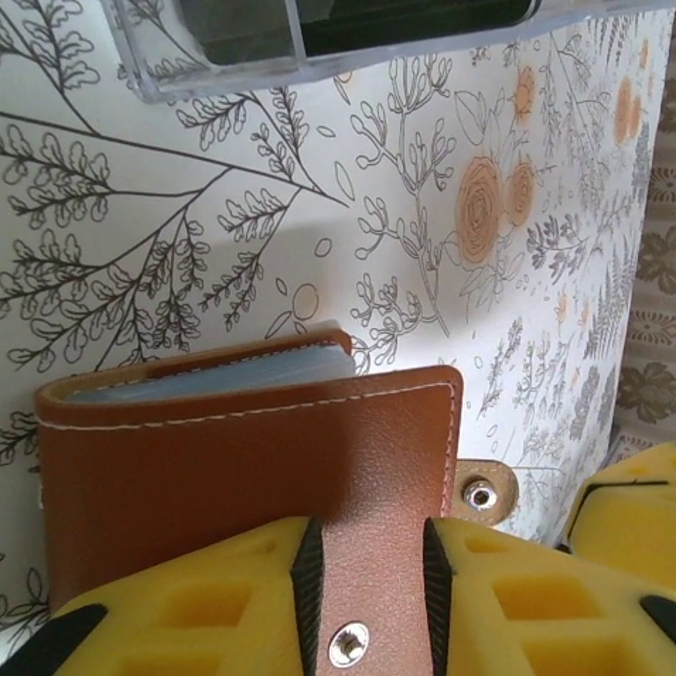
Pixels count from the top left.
To line up with the gripper, the leather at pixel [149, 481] should be shifted sideways, as seen in the image, to the right.
The leather is the target; the vertical direction the metal snap stud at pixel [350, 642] needs to travel in the image is up.
The leather, as compared with the metal snap stud, is found further to the left in the image.
